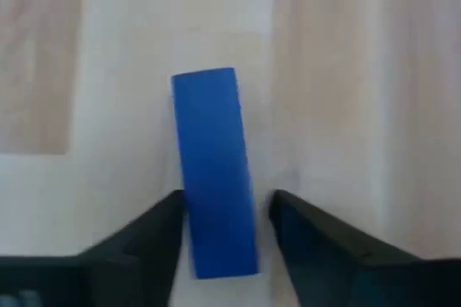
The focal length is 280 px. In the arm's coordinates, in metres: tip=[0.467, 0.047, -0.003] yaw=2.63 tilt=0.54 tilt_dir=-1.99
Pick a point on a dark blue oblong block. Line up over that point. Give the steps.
Dark blue oblong block: pixel (214, 170)
Going straight down, the gripper lands at: (228, 201)
Error right in the image ≈ -0.006 m
Error up in the image ≈ 0.010 m
Image right, in the arm's axes = (cos(yaw), sin(yaw)) = (cos(2.63), sin(2.63)) = (-0.872, 0.490)
Image up, in the arm's axes = (-sin(yaw), cos(yaw)) = (-0.490, -0.872)
Move = error right × image right + error up × image up = -0.006 × (-0.872, 0.490) + 0.010 × (-0.490, -0.872) = (0.000, -0.012) m
Target = tip + move = (0.467, 0.047) + (0.000, -0.012) = (0.467, 0.035) m
Length of the move = √(0.000² + (-0.012)²) = 0.012 m
Already lined up (within 0.02 m)? 0.012 < 0.02, so yes
